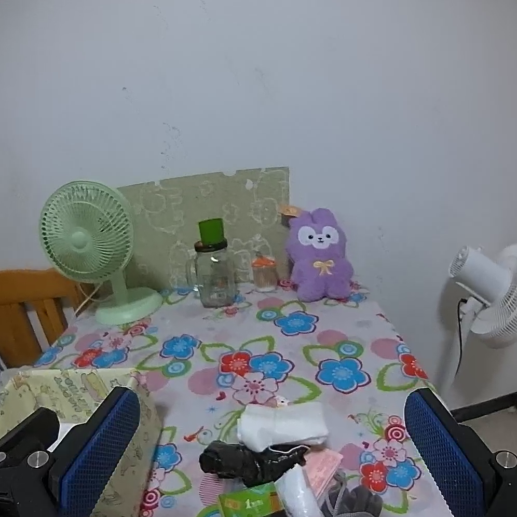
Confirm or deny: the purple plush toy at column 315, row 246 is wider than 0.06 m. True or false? True
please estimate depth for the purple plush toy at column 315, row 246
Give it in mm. ~691 mm
